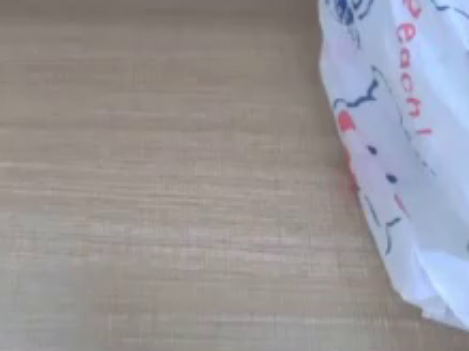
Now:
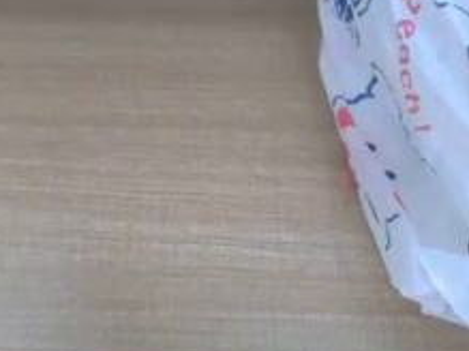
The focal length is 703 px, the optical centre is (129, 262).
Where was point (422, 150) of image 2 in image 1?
[423, 154]
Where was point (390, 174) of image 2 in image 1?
[391, 177]
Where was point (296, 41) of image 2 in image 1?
[298, 44]
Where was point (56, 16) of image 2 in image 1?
[56, 18]
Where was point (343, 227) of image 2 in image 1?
[344, 231]
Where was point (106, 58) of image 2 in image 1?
[106, 61]
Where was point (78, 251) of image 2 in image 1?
[78, 255]
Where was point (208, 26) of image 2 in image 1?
[209, 29]
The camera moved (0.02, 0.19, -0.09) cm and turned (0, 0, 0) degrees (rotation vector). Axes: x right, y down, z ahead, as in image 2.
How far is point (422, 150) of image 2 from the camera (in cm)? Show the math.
Same point in image 1: (423, 154)
Lens distortion: small
Corrected for the turn = (423, 154) rotated by (0, 0, 0) degrees = (423, 154)
Disparity in y = 154 − 150 = 4 px, too small to triangulate
Depth ≈ 36.7 cm
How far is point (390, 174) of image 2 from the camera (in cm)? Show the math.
Same point in image 1: (391, 177)
Lens distortion: small
Corrected for the turn = (391, 177) rotated by (0, 0, 0) degrees = (391, 177)
Disparity in y = 177 − 174 = 3 px, too small to triangulate
Depth ≈ 39.9 cm
